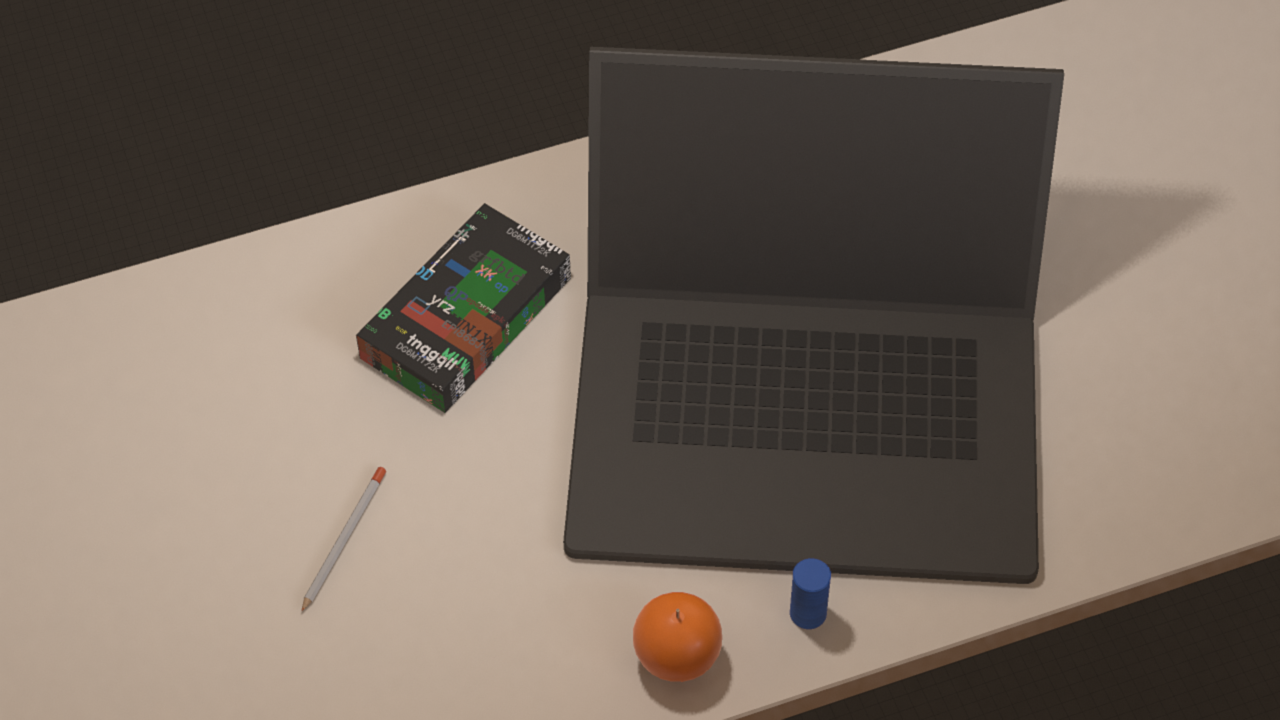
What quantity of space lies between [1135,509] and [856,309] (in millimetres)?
271

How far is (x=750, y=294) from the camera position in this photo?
204.3 centimetres

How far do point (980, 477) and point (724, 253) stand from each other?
0.876 feet

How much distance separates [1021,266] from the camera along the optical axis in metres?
2.011

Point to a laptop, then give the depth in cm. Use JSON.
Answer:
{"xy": [812, 314], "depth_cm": 204.1}

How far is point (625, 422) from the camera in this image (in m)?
1.986

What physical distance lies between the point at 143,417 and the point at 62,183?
1087 mm

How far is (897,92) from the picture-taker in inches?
76.13

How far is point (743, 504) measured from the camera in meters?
1.944

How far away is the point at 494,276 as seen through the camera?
203.6 centimetres

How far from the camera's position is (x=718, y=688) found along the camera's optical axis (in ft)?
6.140

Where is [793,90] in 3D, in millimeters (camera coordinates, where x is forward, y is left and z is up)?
(1938, -116, 203)

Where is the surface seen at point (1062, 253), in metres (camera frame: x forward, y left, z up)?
(2.087, -0.342, 0.086)

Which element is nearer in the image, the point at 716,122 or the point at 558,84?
the point at 716,122

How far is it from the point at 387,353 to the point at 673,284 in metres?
0.233

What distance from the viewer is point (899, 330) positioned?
2032 millimetres

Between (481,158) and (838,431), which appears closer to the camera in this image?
(838,431)

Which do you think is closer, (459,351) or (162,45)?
(459,351)

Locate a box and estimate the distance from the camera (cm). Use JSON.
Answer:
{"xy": [464, 307], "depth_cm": 202.0}
